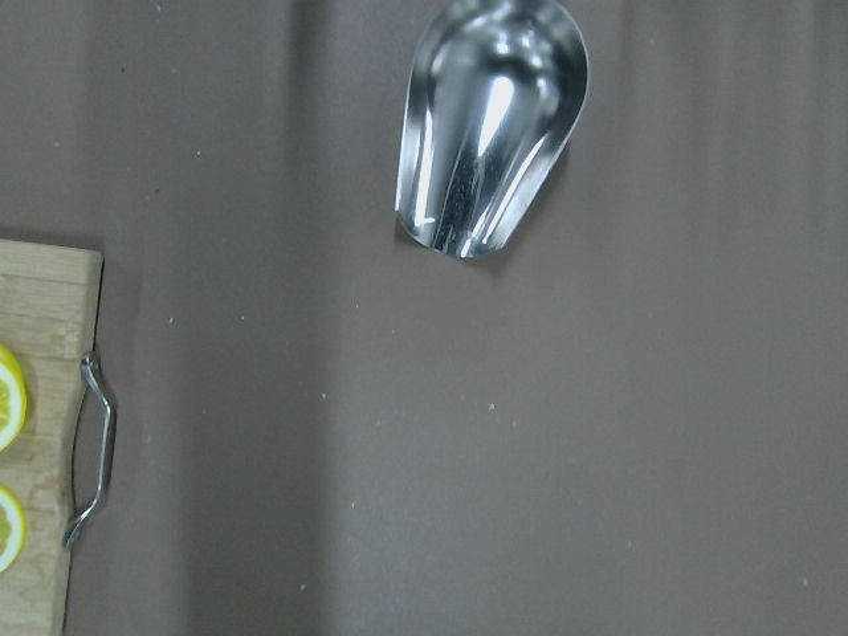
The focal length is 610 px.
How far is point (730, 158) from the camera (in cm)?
38.0
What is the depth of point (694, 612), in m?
0.382
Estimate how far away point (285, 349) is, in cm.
37.5
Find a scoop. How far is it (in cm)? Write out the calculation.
Pixel: (498, 80)
Edges: (406, 114), (567, 137)
Size in the image = sqrt((567 - 406)^2 + (137 - 114)^2) = 163 px
Actual size: about 9.2 cm
Depth = focal length * actual size / size in the image = 610 * 9.2 / 163 = 34.4 cm
